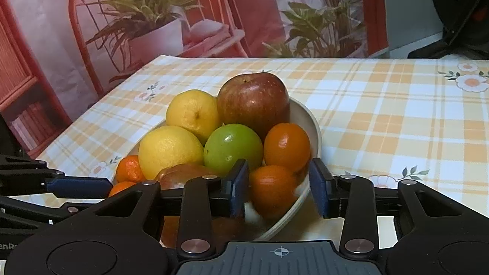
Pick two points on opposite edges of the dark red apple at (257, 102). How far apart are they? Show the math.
Real span ≈ 6.4 cm
Endpoints: (222, 87), (289, 117)
Span in the image = √((289 − 222)² + (117 − 87)²) = 73 px
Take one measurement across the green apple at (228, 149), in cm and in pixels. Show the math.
Real span ≈ 4.4 cm
Endpoints: (203, 155), (261, 142)
Span in the image = √((261 − 203)² + (155 − 142)²) = 59 px
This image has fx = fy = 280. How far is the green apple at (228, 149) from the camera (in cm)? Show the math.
Distance = focal length × real span ÷ span in the image = 280 × 4.4 ÷ 59 = 20.9 cm
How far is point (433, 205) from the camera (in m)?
0.07
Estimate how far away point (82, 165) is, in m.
0.31
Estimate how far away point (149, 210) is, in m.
0.07
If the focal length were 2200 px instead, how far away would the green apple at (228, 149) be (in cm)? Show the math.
Distance = focal length × real span ÷ span in the image = 2200 × 4.4 ÷ 59 = 164.1 cm
